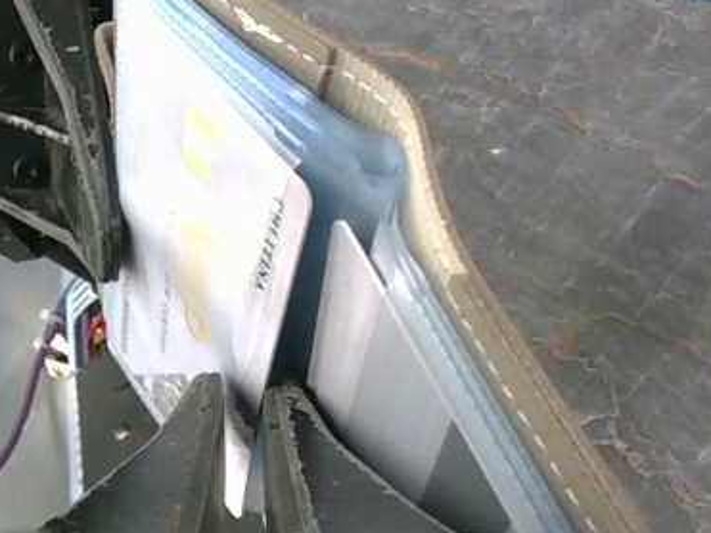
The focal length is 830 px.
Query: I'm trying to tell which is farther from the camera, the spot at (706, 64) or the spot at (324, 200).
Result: the spot at (706, 64)
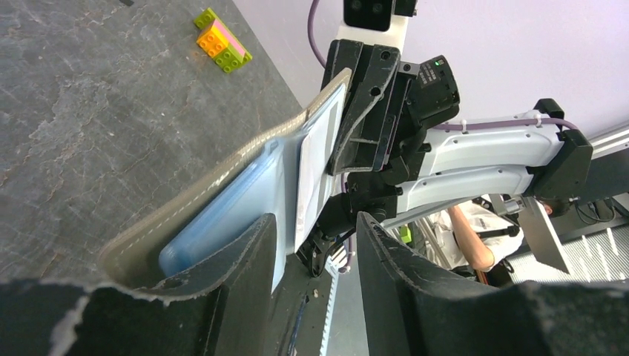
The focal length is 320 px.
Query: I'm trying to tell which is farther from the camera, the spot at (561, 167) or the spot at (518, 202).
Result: the spot at (518, 202)
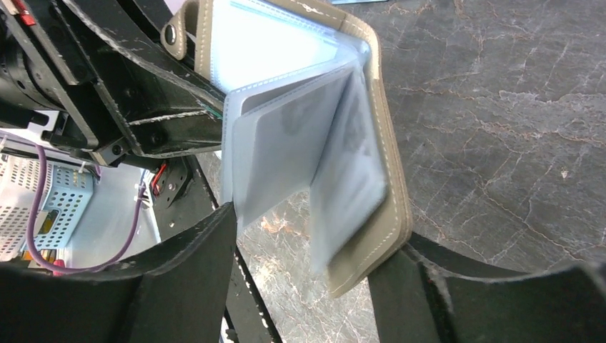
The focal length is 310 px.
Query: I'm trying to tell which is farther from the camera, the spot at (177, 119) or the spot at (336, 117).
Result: the spot at (177, 119)
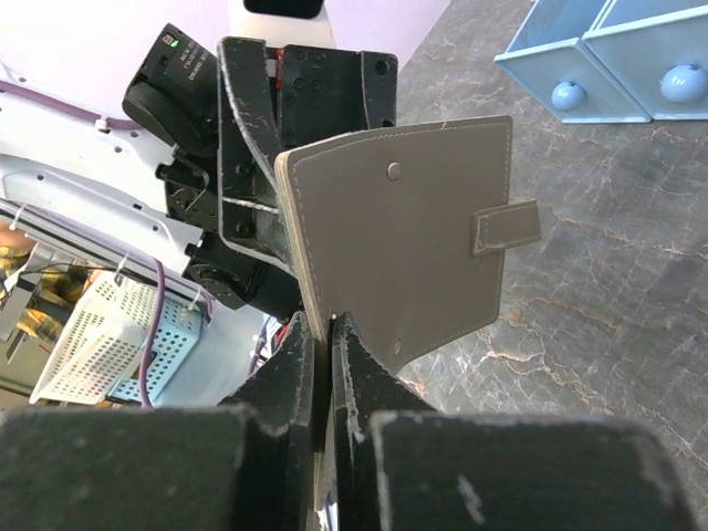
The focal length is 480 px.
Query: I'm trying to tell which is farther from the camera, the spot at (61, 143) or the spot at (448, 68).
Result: the spot at (448, 68)
